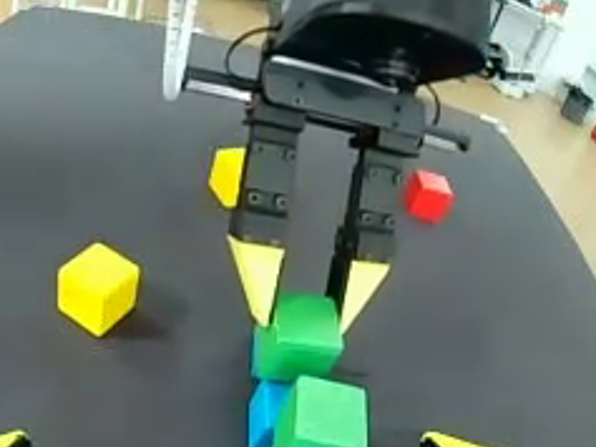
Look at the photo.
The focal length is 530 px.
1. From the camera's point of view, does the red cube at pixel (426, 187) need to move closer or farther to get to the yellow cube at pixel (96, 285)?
Closer
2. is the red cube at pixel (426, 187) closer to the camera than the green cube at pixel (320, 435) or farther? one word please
Farther
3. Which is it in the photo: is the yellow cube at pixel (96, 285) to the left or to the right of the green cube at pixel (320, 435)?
Left
